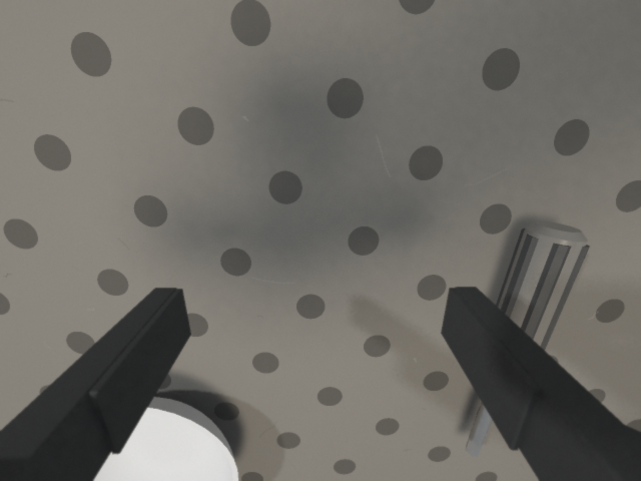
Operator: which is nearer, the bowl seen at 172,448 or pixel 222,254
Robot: The nearer one is pixel 222,254.
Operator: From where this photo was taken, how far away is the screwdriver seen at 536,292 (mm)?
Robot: It's about 131 mm away.
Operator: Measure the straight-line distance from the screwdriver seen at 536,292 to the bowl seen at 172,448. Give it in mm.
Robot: About 222 mm apart.
